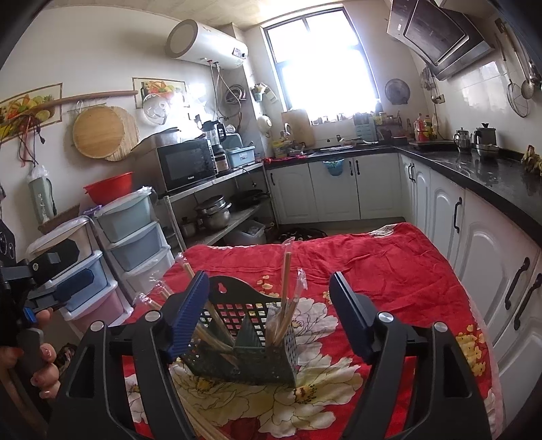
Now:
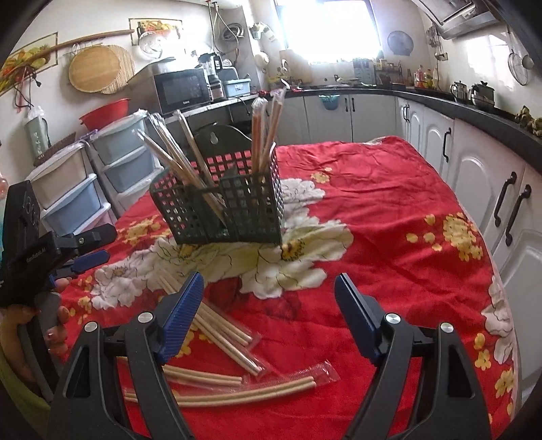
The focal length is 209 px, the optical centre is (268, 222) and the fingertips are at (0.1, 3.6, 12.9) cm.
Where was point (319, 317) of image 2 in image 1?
out of view
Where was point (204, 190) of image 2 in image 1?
[220, 351]
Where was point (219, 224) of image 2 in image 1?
[232, 367]
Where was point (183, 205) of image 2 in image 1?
[197, 354]
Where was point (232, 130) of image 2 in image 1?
[241, 284]
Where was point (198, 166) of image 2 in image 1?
[209, 315]
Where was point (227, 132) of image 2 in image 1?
[235, 285]
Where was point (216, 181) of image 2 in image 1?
[229, 330]
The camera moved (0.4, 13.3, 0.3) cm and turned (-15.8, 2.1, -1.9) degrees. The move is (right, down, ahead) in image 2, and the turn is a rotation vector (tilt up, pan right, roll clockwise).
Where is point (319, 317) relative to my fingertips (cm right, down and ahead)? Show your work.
In image 1: out of view, so can't triangulate
Estimated depth ≈ 18.2 cm
Right of the camera ≈ 4.8 cm
Down from the camera ≈ 9.2 cm
Offset = (right, down, depth) - fingertips = (4.8, 9.2, 18.2) - (0.1, 3.6, 12.9) = (4.7, 5.6, 5.3) cm
Would closing now pinch that exact spot? no
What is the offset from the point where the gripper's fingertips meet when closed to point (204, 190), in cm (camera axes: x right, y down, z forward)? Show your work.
In image 1: (220, 351)
Lens distortion: too large to triangulate
Estimated depth ≈ 24.7 cm
Right of the camera ≈ -8.0 cm
Down from the camera ≈ -4.0 cm
Offset = (right, down, depth) - fingertips = (-8.0, -4.0, 24.7) - (0.1, 3.6, 12.9) = (-8.1, -7.6, 11.8) cm
Would closing now pinch that exact spot? no
